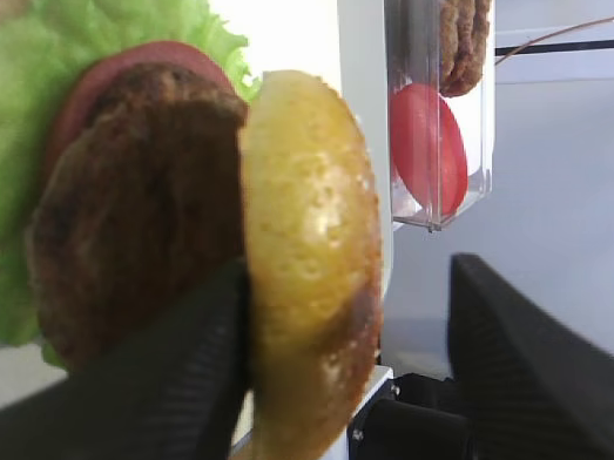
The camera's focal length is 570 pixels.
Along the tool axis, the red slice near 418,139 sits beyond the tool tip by 0.201 m.
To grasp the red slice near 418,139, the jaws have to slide right.
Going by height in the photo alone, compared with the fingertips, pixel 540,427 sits lower.
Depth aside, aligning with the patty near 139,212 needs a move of 0.047 m to the left and 0.018 m up.
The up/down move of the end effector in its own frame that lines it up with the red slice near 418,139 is 0.022 m down.
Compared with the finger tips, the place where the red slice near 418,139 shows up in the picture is higher.
